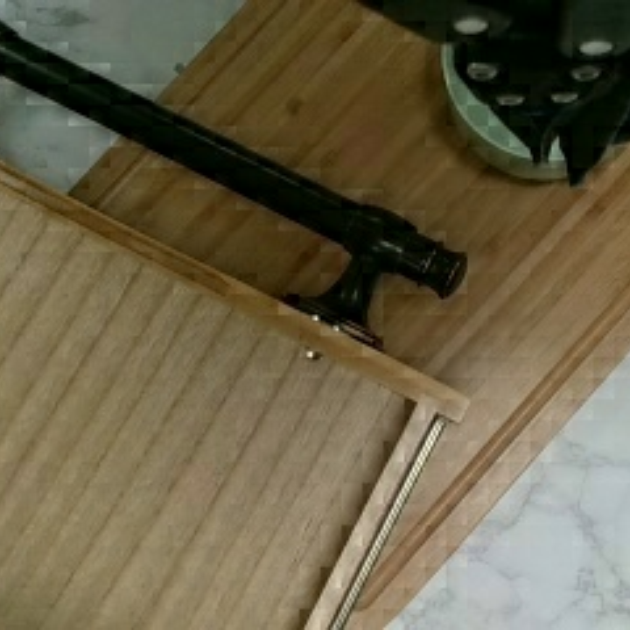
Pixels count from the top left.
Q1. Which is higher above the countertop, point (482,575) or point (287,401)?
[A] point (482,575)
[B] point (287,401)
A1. [B] point (287,401)

